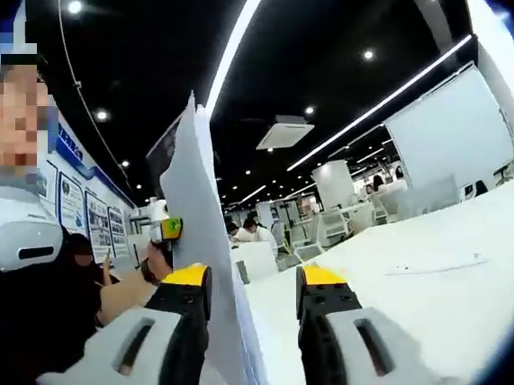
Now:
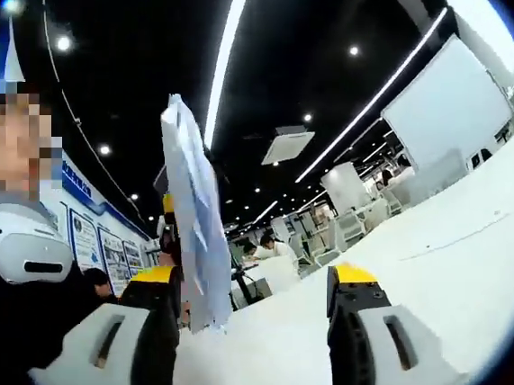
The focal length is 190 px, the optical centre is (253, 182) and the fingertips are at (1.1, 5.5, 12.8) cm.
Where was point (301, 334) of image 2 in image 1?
[274, 330]
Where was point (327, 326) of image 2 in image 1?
[297, 327]
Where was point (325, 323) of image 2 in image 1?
[295, 324]
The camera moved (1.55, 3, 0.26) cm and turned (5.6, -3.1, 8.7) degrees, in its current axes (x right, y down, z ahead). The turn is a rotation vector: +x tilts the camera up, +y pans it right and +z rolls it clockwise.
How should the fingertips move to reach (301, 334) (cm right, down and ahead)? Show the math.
Match in image 1: (274, 330)
Lens distortion: too large to triangulate
Estimated depth: about 25.6 cm
Right of the camera: about 8.7 cm
Down from the camera: about 27.8 cm
From the fingertips = (right, down, depth) - fingertips = (8.7, 27.8, 25.6) - (1.1, 5.5, 12.8) = (7.6, 22.3, 12.8) cm
Is that point where the fingertips would close? no
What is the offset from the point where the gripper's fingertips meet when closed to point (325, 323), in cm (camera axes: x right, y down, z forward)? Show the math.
Match in image 1: (295, 324)
Lens distortion: too large to triangulate
Estimated depth: about 25.6 cm
Right of the camera: about 13.1 cm
Down from the camera: about 25.7 cm
From the fingertips = (right, down, depth) - fingertips = (13.1, 25.7, 25.6) - (1.1, 5.5, 12.8) = (12.0, 20.2, 12.8) cm
Is that point where the fingertips would close? no
